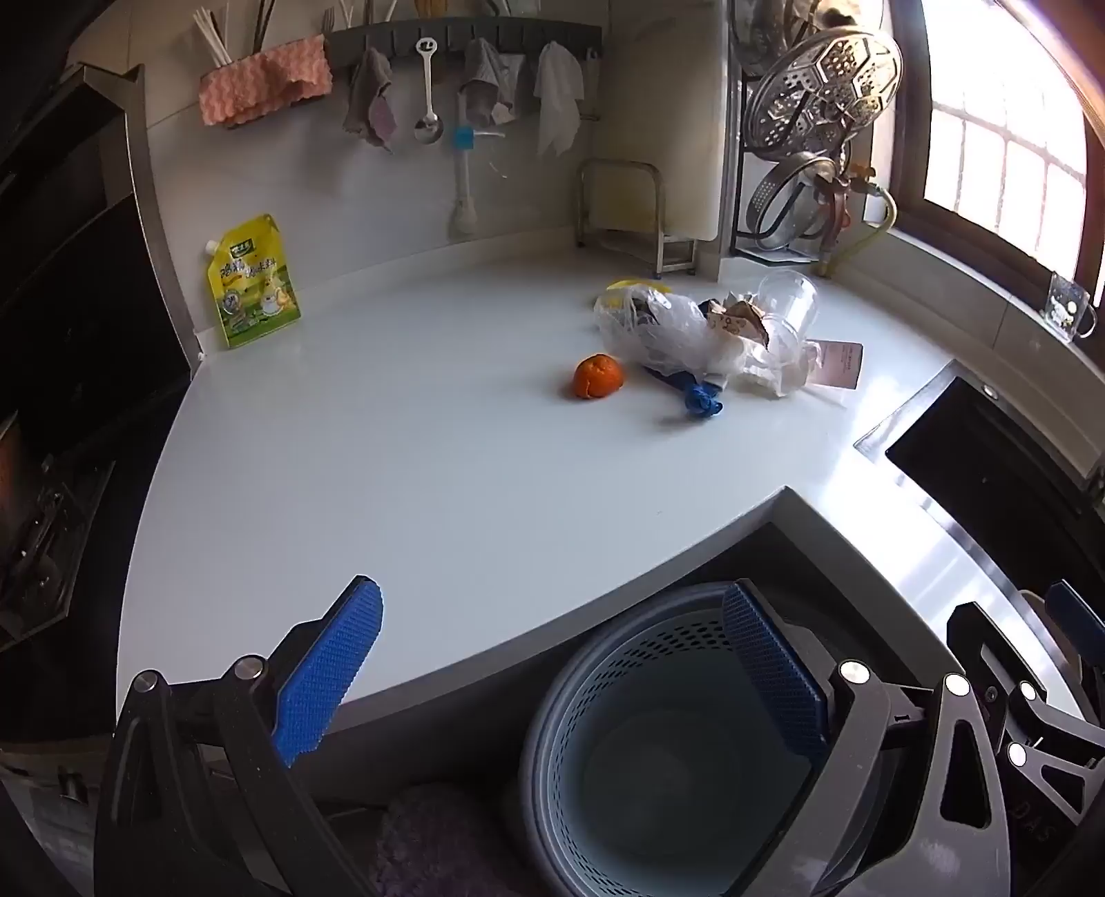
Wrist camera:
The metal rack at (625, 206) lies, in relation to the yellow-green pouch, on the right side of it in the image.
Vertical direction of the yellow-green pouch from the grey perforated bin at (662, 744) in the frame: up
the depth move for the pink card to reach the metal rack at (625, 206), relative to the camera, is farther
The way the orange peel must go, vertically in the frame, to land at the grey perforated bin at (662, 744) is down.
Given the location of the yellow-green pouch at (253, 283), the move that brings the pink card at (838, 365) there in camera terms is 70 cm left, 17 cm up and 13 cm forward.
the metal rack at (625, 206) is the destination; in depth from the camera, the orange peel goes farther
